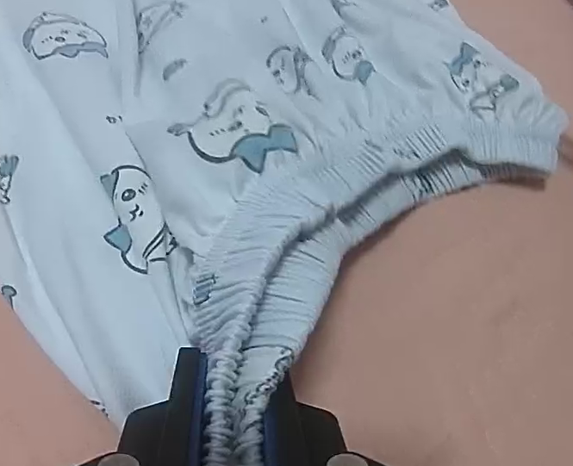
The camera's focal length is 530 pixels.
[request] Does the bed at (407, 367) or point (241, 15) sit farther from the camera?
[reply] point (241, 15)
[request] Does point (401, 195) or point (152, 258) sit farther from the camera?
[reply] point (401, 195)
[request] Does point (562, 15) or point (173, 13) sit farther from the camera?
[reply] point (562, 15)
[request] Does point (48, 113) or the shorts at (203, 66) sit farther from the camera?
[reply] shorts at (203, 66)
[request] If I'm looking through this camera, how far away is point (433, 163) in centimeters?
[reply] 20.9
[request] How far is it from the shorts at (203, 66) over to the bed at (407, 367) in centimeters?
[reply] 13.4
